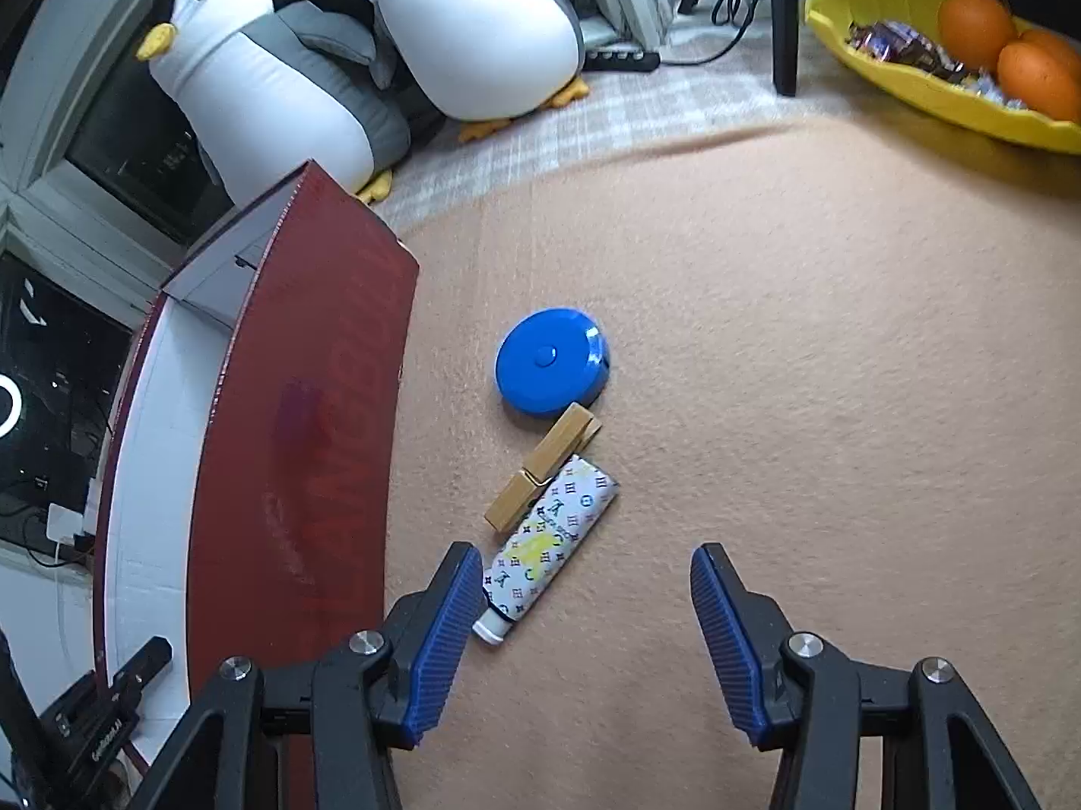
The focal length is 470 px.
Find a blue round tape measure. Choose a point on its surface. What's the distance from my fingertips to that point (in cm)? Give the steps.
Where the fingertips would meet: at (589, 560), depth ≈ 12.9 cm
Blue round tape measure: at (550, 362), depth ≈ 19.6 cm
Forward = object depth - fingertip depth = 19.6 - 12.9 = 6.7 cm
Right of the fingertips ≈ -1.6 cm
Down from the fingertips ≈ -6.5 cm
Straight-line distance = √(forward² + right² + down²) = √(6.7² + (-1.6)² + (-6.5)²) = 9.5 cm
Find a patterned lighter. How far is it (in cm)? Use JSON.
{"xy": [553, 547], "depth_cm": 17.3}
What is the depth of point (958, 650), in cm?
11.9
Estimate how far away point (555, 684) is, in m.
0.165
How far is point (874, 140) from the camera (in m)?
0.195
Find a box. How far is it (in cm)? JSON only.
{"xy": [309, 437], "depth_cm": 17.2}
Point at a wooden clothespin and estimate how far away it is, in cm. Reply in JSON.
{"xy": [543, 467], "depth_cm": 18.2}
